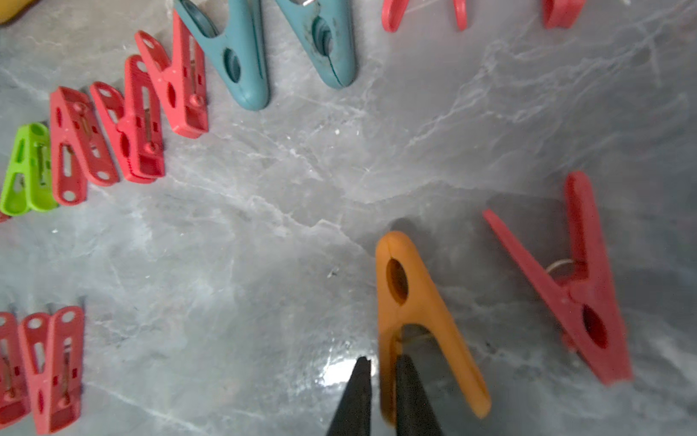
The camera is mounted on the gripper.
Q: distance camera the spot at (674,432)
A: 7.5 cm.
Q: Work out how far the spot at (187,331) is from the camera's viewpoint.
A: 14.0 cm.
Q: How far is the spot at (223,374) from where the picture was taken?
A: 13.3 cm.
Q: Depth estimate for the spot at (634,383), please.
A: 7.9 cm.
